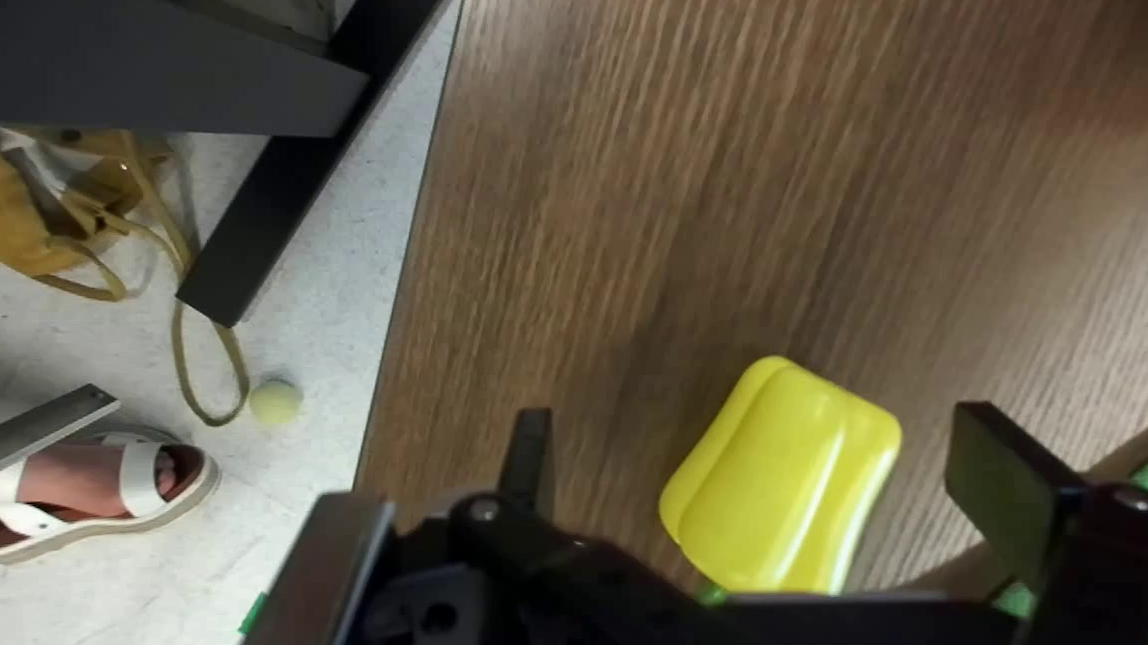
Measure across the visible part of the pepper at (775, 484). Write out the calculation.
Real size: about 5.0 cm
Endpoints: (696, 444), (862, 530)
Apparent size = sqrt((862 - 696)^2 + (530 - 444)^2) = 187 px
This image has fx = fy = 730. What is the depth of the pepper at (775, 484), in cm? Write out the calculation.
Distance from the camera = focal length * real size / apparent size = 730 * 5.0 / 187 = 19.5 cm
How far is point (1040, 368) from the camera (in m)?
0.220
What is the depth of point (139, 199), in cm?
81.5
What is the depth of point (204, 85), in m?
0.460
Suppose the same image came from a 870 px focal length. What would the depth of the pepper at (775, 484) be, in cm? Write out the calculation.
Distance from the camera = focal length * real size / apparent size = 870 * 5.0 / 187 = 23.3 cm
